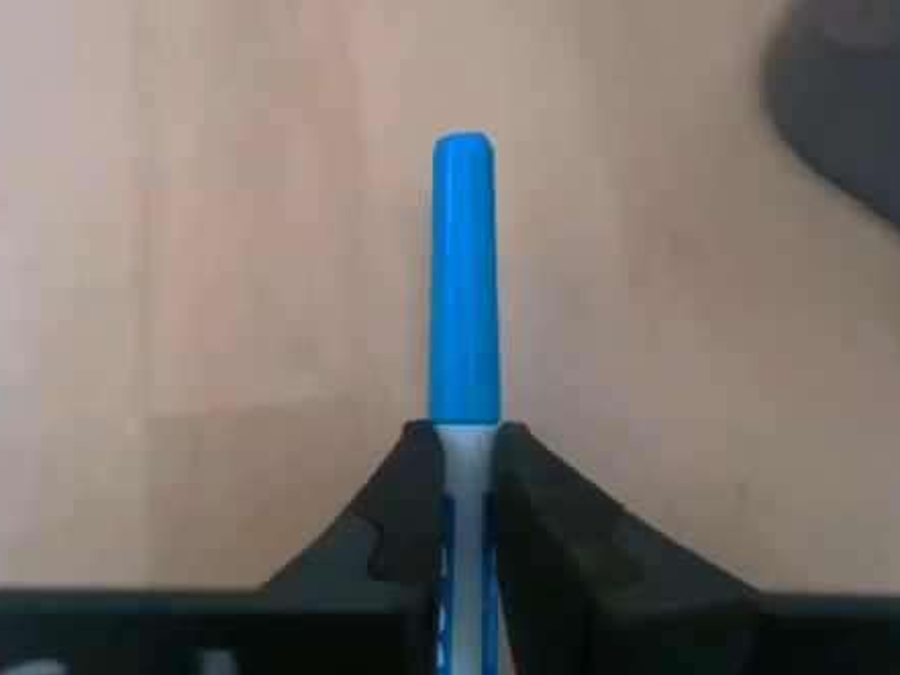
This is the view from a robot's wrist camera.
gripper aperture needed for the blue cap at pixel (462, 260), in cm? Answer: 1.1 cm
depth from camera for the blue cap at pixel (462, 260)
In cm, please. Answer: 10.6 cm
